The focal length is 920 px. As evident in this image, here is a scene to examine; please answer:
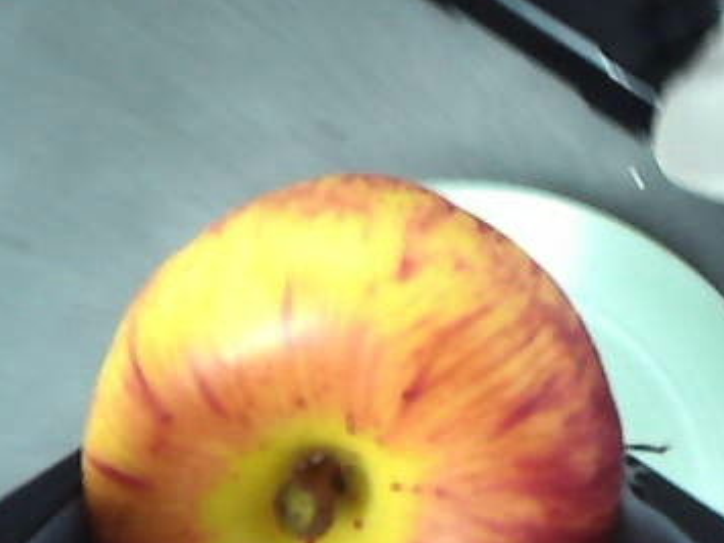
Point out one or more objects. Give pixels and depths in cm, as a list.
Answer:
- stem dimple [353, 452]: 10.3 cm

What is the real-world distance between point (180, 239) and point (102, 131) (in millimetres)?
53

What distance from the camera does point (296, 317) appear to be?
10.0 centimetres

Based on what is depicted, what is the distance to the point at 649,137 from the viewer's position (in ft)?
1.033

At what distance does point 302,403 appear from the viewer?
10.1 centimetres

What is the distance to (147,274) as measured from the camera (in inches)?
12.71

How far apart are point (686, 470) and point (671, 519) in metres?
0.181

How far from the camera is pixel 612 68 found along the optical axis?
11.82 inches

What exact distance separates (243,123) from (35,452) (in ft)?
0.444

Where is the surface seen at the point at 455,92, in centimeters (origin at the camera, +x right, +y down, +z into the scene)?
(3.3, -6.3, 32.7)

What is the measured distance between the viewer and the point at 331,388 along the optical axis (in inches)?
3.93

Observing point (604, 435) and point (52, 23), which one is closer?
point (604, 435)

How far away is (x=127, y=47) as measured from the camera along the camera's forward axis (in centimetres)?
34.8

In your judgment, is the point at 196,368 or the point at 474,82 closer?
the point at 196,368

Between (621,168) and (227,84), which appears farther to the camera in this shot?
(227,84)

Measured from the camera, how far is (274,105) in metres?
0.334

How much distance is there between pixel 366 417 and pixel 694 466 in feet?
0.678

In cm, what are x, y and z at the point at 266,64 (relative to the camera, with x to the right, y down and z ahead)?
(-3.5, -7.6, 33.9)
